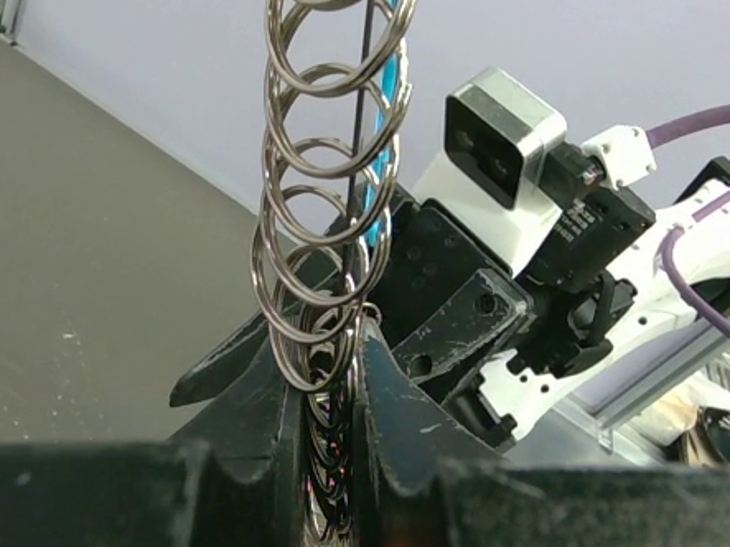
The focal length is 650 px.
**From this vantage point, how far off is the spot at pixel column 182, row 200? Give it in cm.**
About 79.7cm from the camera.

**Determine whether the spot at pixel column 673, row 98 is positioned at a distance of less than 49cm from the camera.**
no

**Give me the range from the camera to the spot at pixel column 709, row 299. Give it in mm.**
Roughly 530mm from the viewpoint.

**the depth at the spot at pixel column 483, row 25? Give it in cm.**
Depth: 71.0cm.

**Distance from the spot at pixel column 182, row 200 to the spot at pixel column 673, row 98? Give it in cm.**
Somewhere around 57.5cm.

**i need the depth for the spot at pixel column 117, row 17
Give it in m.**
Somewhere near 0.828m.

